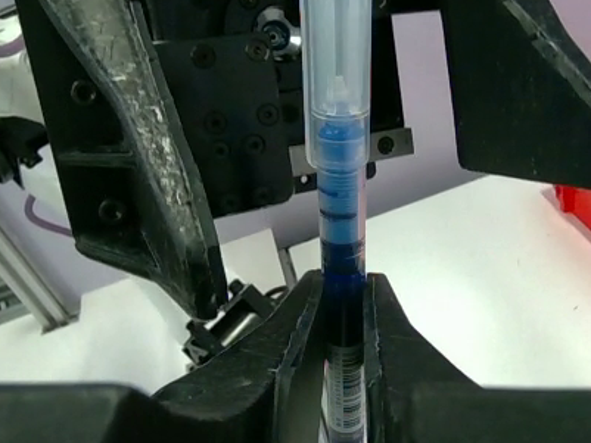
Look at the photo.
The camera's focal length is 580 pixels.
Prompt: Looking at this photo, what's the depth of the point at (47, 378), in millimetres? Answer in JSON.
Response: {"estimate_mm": 716}

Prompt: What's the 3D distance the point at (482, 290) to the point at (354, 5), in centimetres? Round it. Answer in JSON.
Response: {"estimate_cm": 56}

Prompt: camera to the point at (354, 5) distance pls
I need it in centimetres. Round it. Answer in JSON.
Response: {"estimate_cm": 10}

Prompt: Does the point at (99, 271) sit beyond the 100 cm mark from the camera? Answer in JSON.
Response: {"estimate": false}

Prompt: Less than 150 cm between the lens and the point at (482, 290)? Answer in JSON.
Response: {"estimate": true}

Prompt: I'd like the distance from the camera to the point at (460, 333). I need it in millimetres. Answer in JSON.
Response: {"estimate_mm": 580}

